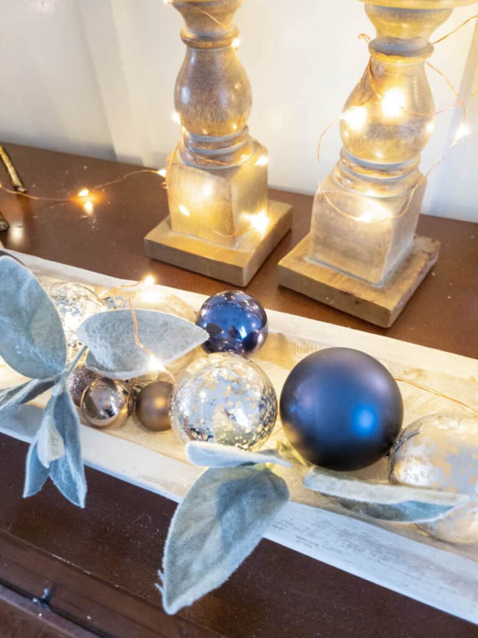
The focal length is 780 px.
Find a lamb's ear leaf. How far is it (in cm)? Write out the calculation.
Location: (382, 498)
Opposite edges: (303, 482), (462, 504)
Apparent size = √((462 − 303)² + (504 − 482)²) = 161 px
Actual size ≈ 8.8 cm
Distance from the camera = focal length × actual size ÷ apparent size = 780 × 8.8 ÷ 161 = 42.6 cm
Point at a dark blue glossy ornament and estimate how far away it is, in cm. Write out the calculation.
Location: (341, 409)
Opposite edges: (298, 364), (385, 453)
Apparent size = √((385 − 298)² + (453 − 364)²) = 124 px
Actual size ≈ 7.8 cm
Distance from the camera = focal length × actual size ÷ apparent size = 780 × 7.8 ÷ 124 = 49.1 cm
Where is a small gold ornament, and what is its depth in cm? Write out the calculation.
Location: (154, 405)
Opposite edges: (152, 430), (156, 380)
Apparent size = √((156 − 152)² + (430 − 380)²) = 50 px
Actual size ≈ 3.5 cm
Distance from the camera = focal length × actual size ÷ apparent size = 780 × 3.5 ÷ 50 = 54.6 cm
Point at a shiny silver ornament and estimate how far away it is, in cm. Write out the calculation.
Location: (223, 402)
Opposite edges: (172, 395), (275, 409)
Apparent size = √((275 − 172)² + (409 − 395)²) = 104 px
Actual size ≈ 6.8 cm
Distance from the camera = focal length × actual size ÷ apparent size = 780 × 6.8 ÷ 104 = 51.0 cm
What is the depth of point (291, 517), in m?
0.501
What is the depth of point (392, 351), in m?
0.591
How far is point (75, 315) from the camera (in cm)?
57.5
